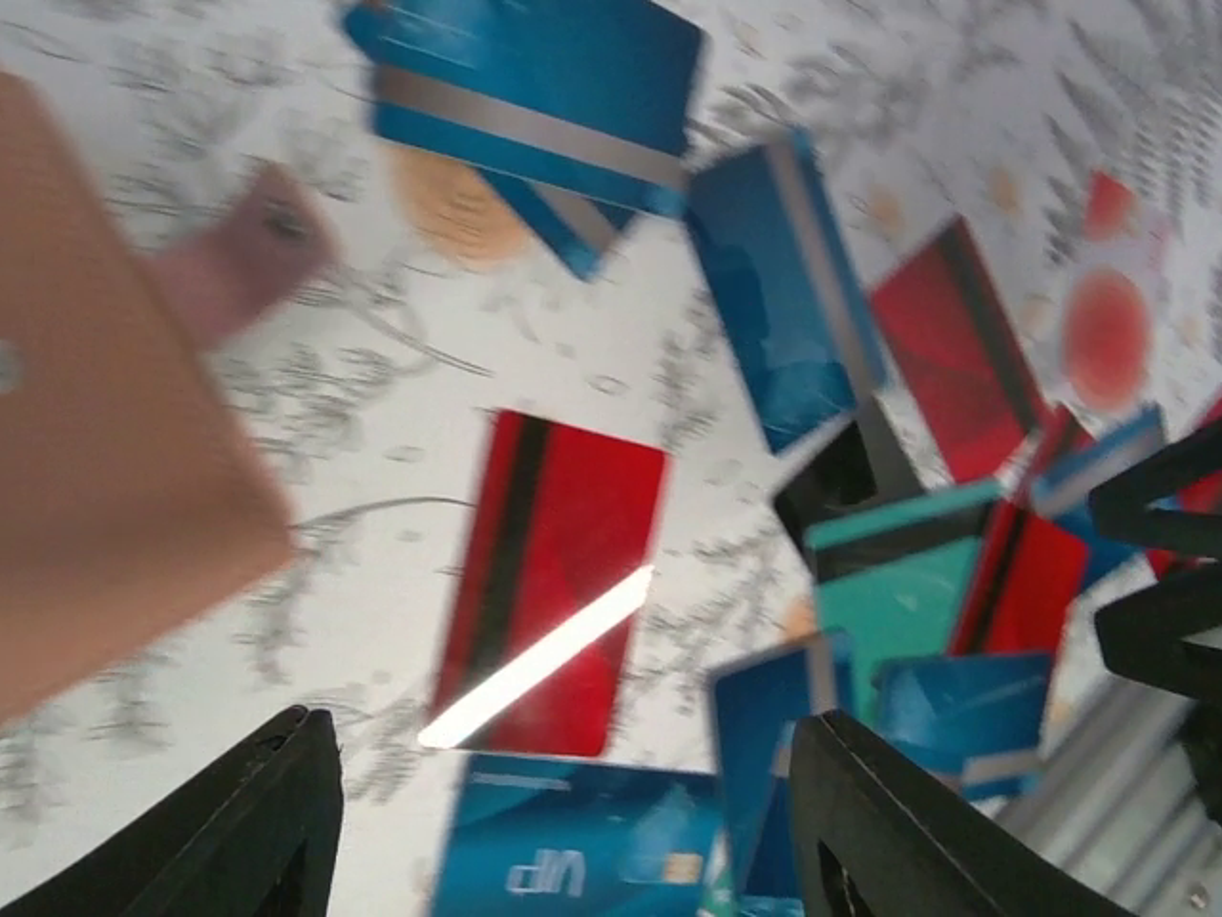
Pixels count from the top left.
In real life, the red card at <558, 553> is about 85mm long.
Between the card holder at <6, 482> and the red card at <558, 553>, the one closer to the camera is the card holder.
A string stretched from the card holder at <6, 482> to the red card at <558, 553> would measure 123mm.
